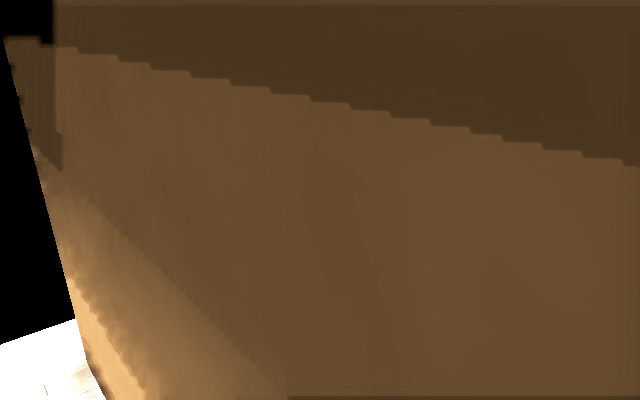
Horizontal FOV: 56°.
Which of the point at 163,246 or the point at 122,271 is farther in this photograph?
the point at 122,271

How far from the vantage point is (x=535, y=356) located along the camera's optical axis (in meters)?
0.37

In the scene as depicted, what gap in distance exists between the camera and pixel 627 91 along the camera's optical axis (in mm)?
276

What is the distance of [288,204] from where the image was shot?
592mm

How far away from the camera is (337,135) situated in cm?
48.7

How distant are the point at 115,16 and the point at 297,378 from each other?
0.60 metres

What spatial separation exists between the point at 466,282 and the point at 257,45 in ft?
0.98

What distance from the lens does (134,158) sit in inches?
40.79

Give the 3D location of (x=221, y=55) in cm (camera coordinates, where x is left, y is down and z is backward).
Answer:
(10.4, -15.3, -63.2)

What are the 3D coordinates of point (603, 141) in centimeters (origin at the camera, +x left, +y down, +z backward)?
(-13.8, -2.9, -29.2)

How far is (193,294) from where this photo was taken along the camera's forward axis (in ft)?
3.12

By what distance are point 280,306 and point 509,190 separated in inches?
15.03

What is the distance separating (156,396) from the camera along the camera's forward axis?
1444 millimetres

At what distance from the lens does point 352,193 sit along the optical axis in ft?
1.61

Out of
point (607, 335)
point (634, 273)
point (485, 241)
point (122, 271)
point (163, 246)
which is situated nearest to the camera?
point (634, 273)

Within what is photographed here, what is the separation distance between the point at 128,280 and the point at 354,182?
1.01 metres

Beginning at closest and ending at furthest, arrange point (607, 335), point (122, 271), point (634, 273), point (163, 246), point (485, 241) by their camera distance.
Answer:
point (634, 273) < point (607, 335) < point (485, 241) < point (163, 246) < point (122, 271)

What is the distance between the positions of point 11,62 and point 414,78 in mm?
2055

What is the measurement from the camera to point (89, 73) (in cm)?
114.9

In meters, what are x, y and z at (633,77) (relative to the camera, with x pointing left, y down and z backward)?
(-0.142, -0.056, -0.272)

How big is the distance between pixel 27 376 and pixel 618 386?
269.6 centimetres

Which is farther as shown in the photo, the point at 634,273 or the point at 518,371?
the point at 518,371

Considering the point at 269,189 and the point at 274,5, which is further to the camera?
the point at 269,189
